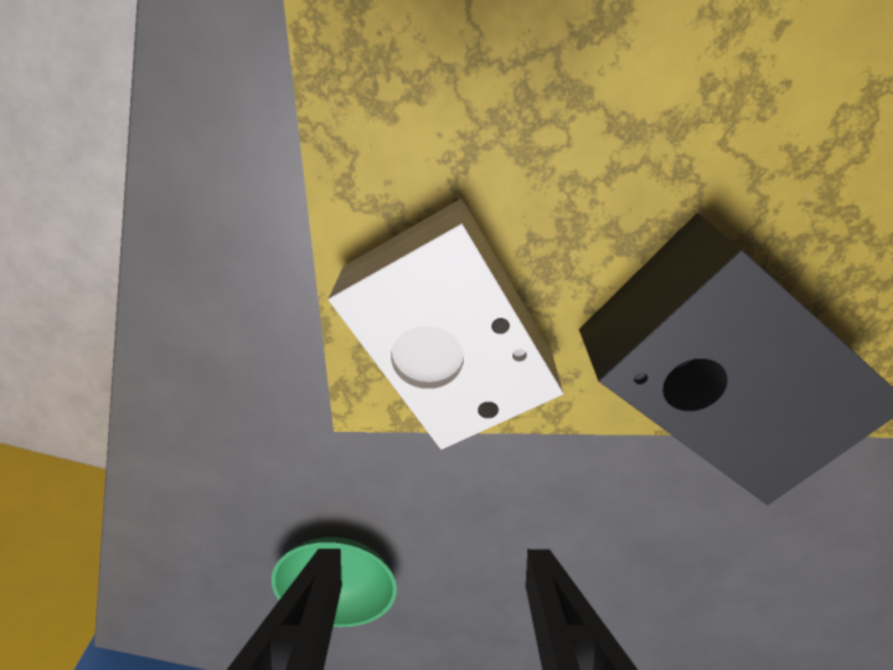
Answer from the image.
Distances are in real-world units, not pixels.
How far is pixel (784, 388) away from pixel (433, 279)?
8 inches.
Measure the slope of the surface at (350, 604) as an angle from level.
44°.
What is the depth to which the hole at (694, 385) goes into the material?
2 inches.
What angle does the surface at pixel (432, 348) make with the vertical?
90°.
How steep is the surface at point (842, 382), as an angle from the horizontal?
0°.
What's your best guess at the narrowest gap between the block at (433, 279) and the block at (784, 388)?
1 inch.
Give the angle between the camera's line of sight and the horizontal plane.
61°.
